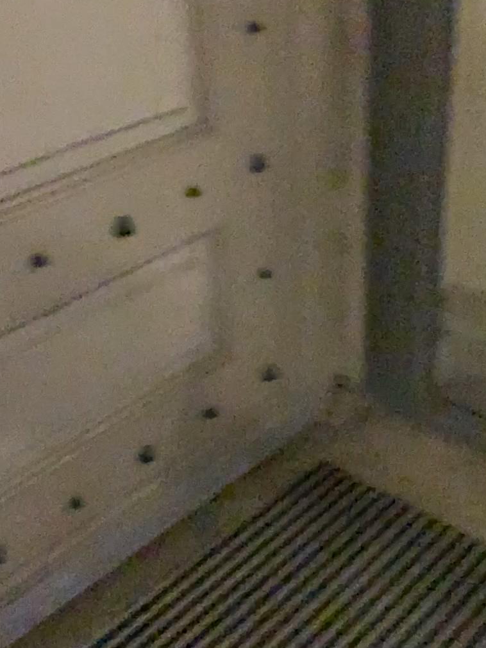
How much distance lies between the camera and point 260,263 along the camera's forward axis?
6.90ft

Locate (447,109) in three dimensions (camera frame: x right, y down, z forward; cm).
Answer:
(47, -49, 231)

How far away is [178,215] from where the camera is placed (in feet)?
6.24

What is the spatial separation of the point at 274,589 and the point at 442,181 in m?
1.03

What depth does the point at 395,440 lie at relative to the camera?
2368 mm

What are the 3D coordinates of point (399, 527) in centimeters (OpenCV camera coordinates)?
(32, 42, 211)

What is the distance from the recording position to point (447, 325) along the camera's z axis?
254 centimetres

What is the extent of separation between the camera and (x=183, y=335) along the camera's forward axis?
2.03 m

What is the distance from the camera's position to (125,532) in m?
2.04

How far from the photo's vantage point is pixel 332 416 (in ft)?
7.91

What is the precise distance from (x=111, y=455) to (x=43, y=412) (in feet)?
0.70

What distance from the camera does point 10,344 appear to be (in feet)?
5.60

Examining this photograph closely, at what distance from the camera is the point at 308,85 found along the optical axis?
6.55 feet

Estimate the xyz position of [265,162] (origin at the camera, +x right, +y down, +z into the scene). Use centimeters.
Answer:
(4, -32, 201)
